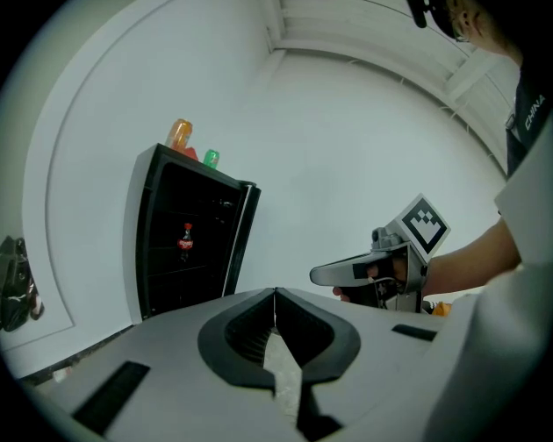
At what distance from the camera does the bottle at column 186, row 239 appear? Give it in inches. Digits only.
18.1
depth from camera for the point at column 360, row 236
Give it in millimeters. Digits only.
741
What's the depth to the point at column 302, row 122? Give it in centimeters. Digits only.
80.5
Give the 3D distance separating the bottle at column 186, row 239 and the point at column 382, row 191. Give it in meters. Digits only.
1.088
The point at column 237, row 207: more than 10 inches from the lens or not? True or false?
True.
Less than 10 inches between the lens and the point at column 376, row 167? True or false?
False.
